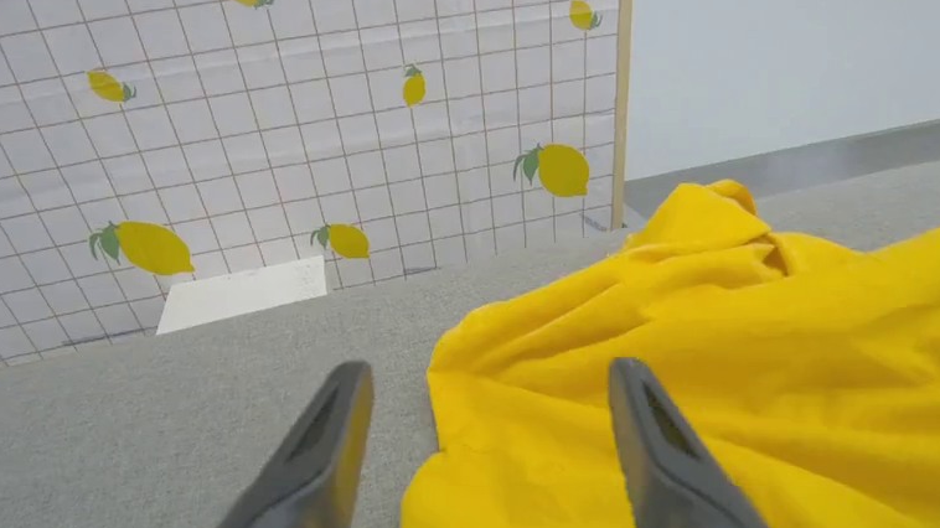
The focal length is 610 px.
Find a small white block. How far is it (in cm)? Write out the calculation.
Position in the image: (241, 294)
Edge pixels: (162, 310), (325, 271)
Size in pixels = sqrt((325 - 162)^2 + (310 - 271)^2) = 168 px
True size ≈ 21.9 cm
Depth = focal length * true size / size in pixels = 610 * 21.9 / 168 = 79.5 cm
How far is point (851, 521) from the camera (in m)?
0.182
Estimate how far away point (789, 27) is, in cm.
102.8
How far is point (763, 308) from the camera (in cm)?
24.0
